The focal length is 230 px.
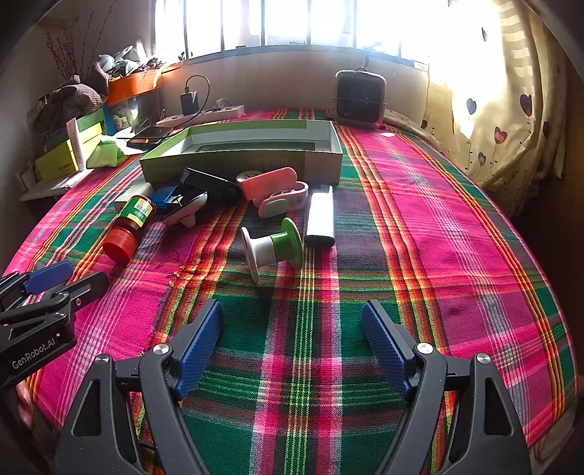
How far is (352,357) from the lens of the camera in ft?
0.334

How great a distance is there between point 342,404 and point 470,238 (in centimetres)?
19.0

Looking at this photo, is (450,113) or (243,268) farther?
(450,113)

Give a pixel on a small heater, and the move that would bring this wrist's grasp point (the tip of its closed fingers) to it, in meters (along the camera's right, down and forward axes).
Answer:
[361,97], offset (0.149, -0.349, 0.255)

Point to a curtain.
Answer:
(492, 109)

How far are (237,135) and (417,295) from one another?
337mm

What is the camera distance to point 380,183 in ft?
0.759

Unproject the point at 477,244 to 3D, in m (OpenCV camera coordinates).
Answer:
(0.182, -0.001, 0.162)

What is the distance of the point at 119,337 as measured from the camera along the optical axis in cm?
10.2

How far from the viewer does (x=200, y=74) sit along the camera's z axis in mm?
544

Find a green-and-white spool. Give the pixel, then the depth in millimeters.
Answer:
(274,246), 125 millimeters

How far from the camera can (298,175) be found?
0.224 metres

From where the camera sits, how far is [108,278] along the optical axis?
0.442 feet

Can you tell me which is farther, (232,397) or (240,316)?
(240,316)

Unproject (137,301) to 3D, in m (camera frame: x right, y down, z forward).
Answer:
(-0.103, 0.038, 0.122)

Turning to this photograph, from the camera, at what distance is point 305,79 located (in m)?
0.539

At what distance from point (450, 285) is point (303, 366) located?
117mm

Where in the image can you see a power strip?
[206,117]

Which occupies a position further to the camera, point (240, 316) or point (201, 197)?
point (201, 197)

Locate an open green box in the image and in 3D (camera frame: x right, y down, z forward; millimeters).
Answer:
[240, 154], at (-51, -93, 212)

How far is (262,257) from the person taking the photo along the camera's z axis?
0.406ft

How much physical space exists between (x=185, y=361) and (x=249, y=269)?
0.084 m
